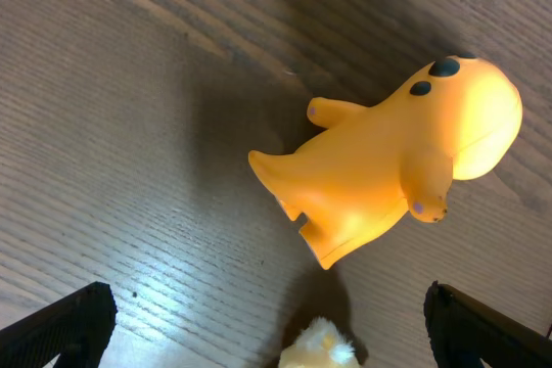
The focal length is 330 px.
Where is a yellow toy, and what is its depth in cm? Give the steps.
Pixel: (373, 170)
Opposite edges: (279, 201), (520, 98)
Size in pixels = √((520 - 279)² + (201 - 98)²) = 262 px
Physical size ≈ 13.1 cm
Depth = focal length × physical size / size in pixels = 330 × 13.1 / 262 = 16.5 cm
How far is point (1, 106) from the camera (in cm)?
18.9
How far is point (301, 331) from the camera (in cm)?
21.8
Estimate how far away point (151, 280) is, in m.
0.20
